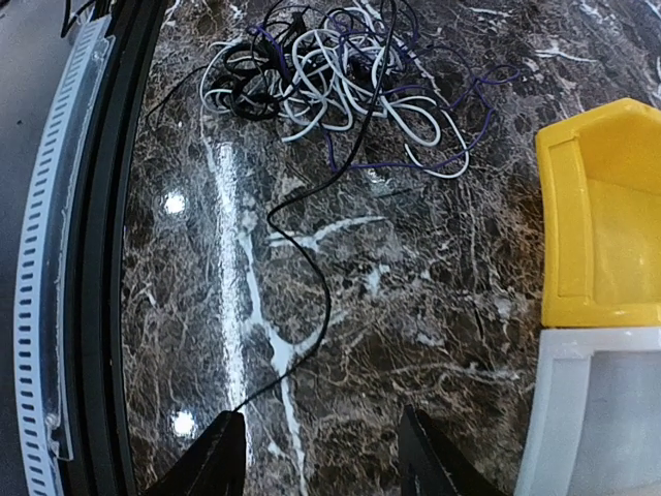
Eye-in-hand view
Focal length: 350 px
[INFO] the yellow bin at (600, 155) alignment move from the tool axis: 0.176 meters to the right, then 0.067 meters up.
